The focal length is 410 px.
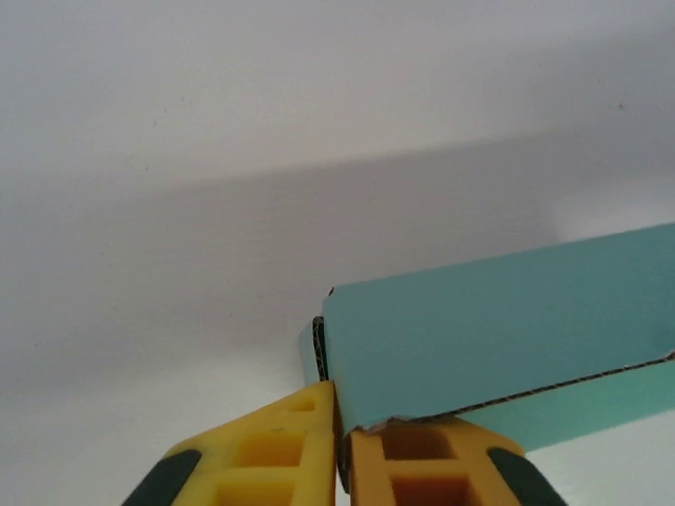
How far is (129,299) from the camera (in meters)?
0.186

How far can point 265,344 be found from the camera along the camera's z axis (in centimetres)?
18.8

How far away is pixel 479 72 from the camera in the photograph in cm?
23.7

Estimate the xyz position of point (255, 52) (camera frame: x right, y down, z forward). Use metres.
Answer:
(-0.042, -0.108, 0.222)

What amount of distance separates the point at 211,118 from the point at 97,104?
2.21 inches

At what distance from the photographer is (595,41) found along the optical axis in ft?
0.826

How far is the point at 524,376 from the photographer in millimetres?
74

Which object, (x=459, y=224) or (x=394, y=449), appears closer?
(x=394, y=449)

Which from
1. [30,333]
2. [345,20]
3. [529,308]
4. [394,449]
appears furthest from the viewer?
[345,20]

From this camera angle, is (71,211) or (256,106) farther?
(256,106)

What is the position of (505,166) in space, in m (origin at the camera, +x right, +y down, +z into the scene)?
(0.094, -0.047, 0.225)

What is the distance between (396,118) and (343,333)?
6.78 inches

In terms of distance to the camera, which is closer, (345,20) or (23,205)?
(23,205)

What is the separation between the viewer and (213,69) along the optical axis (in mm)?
216

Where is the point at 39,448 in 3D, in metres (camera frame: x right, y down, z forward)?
(-0.121, 0.080, 0.168)

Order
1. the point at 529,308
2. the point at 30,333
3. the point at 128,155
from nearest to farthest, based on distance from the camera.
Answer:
1. the point at 529,308
2. the point at 30,333
3. the point at 128,155

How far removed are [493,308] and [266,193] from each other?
14.2cm

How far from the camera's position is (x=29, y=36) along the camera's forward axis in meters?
0.208

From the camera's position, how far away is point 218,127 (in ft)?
0.687

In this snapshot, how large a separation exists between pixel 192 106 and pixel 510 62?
183 mm

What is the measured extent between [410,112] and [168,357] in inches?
6.85

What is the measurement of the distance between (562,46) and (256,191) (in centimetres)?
20.5

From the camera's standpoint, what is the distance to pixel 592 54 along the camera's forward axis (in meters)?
0.250
